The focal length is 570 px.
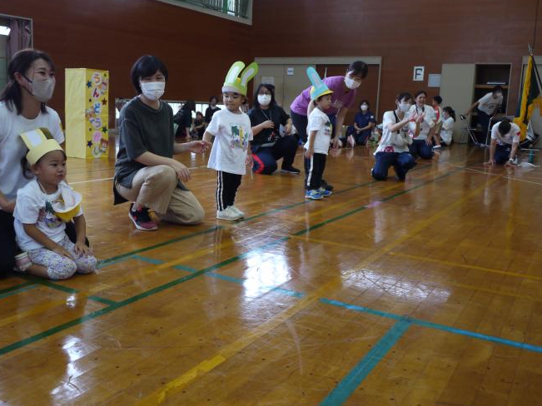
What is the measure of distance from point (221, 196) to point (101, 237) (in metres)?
1.06

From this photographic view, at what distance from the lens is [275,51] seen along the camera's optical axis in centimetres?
1767

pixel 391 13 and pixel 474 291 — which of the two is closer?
pixel 474 291

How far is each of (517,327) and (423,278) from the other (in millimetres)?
701

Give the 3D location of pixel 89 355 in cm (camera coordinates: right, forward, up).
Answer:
(-67, 205, -56)

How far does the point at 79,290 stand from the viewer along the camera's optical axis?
8.93 feet

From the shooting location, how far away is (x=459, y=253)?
12.3 ft

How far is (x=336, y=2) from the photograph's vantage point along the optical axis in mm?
16502

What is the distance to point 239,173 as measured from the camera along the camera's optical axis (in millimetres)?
4468

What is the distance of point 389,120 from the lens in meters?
6.96

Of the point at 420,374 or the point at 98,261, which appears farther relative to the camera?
the point at 98,261

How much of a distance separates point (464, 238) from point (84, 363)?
3.05m

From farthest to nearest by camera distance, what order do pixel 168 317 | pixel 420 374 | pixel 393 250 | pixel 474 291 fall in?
pixel 393 250, pixel 474 291, pixel 168 317, pixel 420 374

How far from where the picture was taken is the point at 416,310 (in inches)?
105

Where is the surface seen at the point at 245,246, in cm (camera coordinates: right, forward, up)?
(-17, 369, -29)

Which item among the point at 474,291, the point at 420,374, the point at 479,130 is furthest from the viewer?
the point at 479,130

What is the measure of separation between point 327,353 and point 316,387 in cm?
27

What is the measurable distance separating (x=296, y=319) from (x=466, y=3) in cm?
1463

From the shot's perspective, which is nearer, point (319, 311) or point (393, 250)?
point (319, 311)

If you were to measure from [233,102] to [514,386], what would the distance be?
305 centimetres

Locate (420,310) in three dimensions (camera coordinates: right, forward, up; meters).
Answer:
(0.70, 2.67, -0.50)

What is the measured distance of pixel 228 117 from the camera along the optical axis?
4.40 meters

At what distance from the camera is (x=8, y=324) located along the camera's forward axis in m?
2.29
